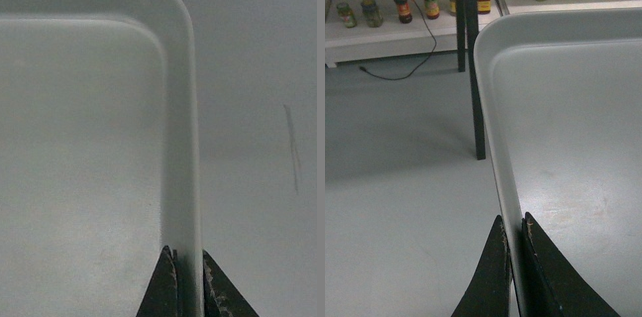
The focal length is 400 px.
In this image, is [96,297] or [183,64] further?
[183,64]

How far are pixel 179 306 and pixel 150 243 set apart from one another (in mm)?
29

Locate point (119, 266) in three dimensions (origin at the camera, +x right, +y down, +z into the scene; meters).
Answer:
(-0.010, 0.029, 0.103)

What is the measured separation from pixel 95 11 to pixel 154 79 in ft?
0.116

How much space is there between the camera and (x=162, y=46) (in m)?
0.139

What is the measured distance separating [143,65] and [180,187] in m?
0.053

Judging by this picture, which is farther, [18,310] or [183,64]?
[183,64]

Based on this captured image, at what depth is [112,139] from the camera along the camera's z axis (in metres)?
0.123

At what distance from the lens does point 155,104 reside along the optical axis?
0.430 feet

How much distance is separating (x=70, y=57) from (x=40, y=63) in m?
0.011

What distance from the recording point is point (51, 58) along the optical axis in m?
0.140

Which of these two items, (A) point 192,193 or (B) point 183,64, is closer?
(A) point 192,193

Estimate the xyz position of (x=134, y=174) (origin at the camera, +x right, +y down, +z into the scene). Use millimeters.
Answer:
(-7, 5, 116)

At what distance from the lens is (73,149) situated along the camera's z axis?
12.1 cm

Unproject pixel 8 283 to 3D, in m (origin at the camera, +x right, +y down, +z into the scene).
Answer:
(-0.039, 0.033, 0.100)

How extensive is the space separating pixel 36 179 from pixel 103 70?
46 millimetres

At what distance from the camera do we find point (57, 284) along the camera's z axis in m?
0.100

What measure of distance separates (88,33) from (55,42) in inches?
0.50

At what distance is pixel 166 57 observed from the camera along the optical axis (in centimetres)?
13.7

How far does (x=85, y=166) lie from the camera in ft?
0.386

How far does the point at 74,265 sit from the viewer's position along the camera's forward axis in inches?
4.02
